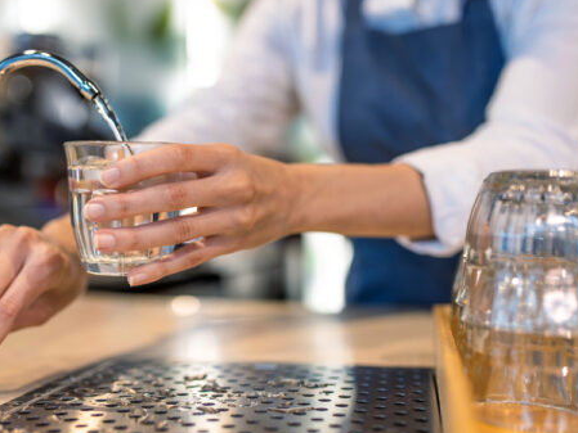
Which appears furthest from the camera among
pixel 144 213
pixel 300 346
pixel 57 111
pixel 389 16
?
pixel 57 111

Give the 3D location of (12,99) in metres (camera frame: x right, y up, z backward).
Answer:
(-1.29, 0.55, -3.43)

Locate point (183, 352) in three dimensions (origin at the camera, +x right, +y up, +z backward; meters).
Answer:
(-0.15, -0.19, -1.05)

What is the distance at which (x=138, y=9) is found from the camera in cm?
362

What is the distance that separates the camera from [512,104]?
1.14m

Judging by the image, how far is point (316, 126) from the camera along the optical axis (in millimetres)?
1618

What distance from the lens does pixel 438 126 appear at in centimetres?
145

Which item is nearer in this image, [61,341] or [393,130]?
[61,341]

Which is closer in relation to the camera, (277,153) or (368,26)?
(368,26)

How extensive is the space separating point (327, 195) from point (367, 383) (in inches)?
8.9

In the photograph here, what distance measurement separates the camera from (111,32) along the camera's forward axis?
11.9 ft

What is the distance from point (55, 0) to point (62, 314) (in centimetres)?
267

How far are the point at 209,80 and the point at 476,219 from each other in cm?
316

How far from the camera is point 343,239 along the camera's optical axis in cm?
376

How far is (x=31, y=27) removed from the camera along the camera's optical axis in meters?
3.64

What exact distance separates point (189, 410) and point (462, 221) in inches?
17.8

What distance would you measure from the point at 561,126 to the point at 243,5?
2713 mm

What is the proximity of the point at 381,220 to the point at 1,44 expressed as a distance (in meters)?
3.23

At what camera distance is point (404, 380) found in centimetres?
86

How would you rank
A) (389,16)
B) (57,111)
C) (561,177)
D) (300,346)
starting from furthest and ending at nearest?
(57,111), (389,16), (300,346), (561,177)

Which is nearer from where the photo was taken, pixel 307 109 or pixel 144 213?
pixel 144 213

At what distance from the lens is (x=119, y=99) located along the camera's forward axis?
3656mm

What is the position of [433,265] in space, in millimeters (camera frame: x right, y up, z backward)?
(287, -98, -1495)
